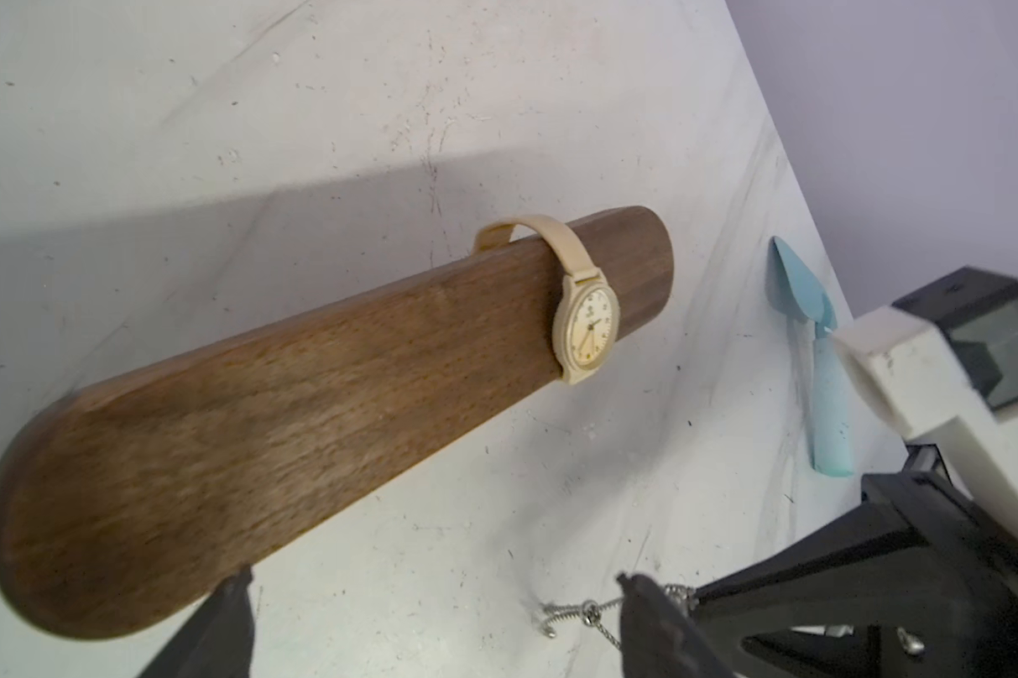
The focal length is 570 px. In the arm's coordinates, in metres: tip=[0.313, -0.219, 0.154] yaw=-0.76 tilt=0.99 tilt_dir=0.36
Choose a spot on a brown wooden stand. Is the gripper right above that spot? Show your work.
Brown wooden stand: at (185, 464)
Spot straight below the gripper: (230, 567)
Error right in the picture ≈ -0.035 m
Error up in the picture ≈ 0.024 m
Picture right, in the arm's axes = (cos(yaw), sin(yaw)) = (cos(-0.76), sin(-0.76)) = (0.725, -0.689)
Picture up, in the arm's axes = (-sin(yaw), cos(yaw)) = (0.689, 0.725)
Move = error right * picture right + error up * picture up = -0.035 * (0.725, -0.689) + 0.024 * (0.689, 0.725) = (-0.009, 0.042) m
Goal = tip + move = (0.313, -0.219) + (-0.009, 0.042) = (0.304, -0.177) m
Distance to move = sqrt((-0.009)^2 + 0.042^2) = 0.043 m
Lined up (within 0.02 m)? 0.043 >= 0.02, so no
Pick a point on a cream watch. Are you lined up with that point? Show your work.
Cream watch: at (588, 310)
Spot straight below the gripper: (230, 567)
Error right in the picture ≈ 0.090 m
Error up in the picture ≈ 0.080 m
Picture right, in the arm's axes = (cos(yaw), sin(yaw)) = (cos(-0.76), sin(-0.76)) = (0.725, -0.689)
Picture up, in the arm's axes = (-sin(yaw), cos(yaw)) = (0.689, 0.725)
Move = error right * picture right + error up * picture up = 0.090 * (0.725, -0.689) + 0.080 * (0.689, 0.725) = (0.120, -0.004) m
Goal = tip + move = (0.313, -0.219) + (0.120, -0.004) = (0.433, -0.223) m
Distance to move = sqrt(0.120^2 + (-0.004)^2) = 0.120 m
Lined up (within 0.02 m)? 0.120 >= 0.02, so no
